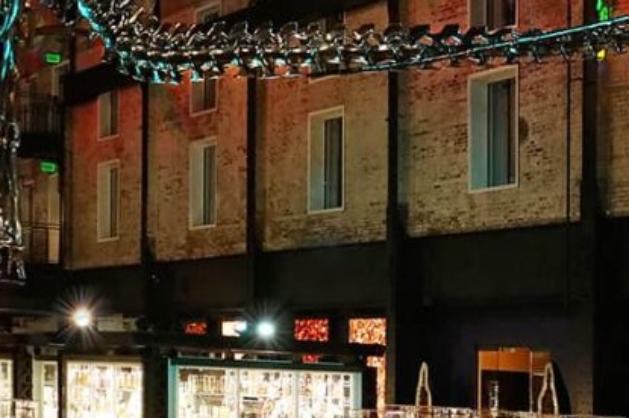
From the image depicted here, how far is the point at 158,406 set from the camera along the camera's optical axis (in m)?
16.3

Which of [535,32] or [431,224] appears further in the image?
[431,224]

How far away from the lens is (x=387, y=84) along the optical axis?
2144 centimetres

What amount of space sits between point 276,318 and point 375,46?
1536cm

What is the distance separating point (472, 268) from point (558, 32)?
12031 mm

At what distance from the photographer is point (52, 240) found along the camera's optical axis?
31.3 meters

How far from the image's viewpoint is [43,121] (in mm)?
31430

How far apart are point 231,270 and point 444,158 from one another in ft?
19.7

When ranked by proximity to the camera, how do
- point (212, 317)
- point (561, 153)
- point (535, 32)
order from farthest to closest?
point (212, 317), point (561, 153), point (535, 32)

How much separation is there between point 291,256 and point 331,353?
6092 millimetres

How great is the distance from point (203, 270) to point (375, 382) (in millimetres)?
8370

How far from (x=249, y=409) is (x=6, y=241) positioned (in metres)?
6.40

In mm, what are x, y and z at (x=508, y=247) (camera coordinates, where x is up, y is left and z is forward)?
(-499, -2475, 19144)

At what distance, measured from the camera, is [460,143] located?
20.0 meters

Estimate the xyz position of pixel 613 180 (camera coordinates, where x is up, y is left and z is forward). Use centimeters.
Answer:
(32, -350, 1767)

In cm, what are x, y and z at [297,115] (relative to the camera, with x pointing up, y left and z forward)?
(147, 27, 2344)

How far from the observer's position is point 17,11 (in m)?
11.0

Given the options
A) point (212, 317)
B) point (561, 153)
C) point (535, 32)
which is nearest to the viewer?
point (535, 32)

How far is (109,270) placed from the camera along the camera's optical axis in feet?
94.9

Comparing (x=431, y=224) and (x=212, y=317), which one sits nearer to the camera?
(x=431, y=224)

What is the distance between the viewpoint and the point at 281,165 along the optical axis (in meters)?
23.9

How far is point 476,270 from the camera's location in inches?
774
